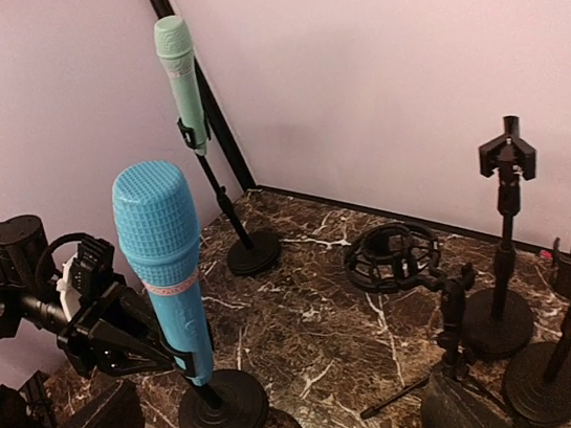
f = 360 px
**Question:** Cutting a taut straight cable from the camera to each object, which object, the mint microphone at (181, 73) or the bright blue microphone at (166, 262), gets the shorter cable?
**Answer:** the bright blue microphone

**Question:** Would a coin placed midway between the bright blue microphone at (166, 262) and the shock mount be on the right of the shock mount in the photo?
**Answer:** no

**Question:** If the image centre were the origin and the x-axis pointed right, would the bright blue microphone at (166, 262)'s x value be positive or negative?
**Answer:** negative

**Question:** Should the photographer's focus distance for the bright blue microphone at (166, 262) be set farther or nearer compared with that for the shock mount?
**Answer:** nearer

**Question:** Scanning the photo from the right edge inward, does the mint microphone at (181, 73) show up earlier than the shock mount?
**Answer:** no

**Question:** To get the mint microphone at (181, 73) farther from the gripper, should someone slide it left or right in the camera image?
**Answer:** left

